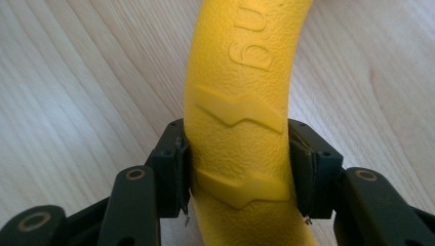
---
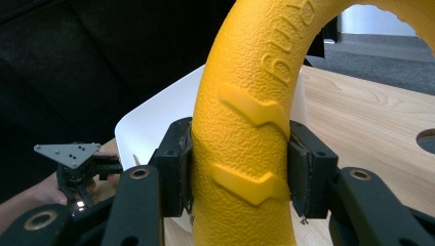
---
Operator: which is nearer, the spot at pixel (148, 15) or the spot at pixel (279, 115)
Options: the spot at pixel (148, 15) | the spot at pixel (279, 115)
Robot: the spot at pixel (279, 115)
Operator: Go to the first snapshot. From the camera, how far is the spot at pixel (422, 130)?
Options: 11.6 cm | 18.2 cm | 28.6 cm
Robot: 11.6 cm
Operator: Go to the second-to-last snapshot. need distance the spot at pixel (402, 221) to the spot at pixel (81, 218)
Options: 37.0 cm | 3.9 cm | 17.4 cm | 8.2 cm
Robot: 8.2 cm
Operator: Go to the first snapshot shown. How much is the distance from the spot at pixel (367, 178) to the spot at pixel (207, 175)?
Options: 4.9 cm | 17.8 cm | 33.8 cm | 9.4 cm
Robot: 4.9 cm
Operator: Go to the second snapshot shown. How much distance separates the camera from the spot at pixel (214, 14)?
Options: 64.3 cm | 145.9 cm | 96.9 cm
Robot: 145.9 cm
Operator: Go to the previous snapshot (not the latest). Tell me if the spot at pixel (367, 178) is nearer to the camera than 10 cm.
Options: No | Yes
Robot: Yes
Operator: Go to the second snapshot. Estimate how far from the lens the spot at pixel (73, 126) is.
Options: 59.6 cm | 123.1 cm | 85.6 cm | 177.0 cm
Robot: 123.1 cm
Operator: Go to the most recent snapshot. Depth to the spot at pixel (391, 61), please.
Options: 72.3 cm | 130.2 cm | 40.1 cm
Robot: 130.2 cm
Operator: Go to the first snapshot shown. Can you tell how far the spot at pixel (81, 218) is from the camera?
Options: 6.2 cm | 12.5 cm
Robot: 6.2 cm
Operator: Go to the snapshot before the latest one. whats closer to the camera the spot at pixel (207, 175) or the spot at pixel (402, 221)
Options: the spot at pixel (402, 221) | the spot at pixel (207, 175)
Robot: the spot at pixel (402, 221)
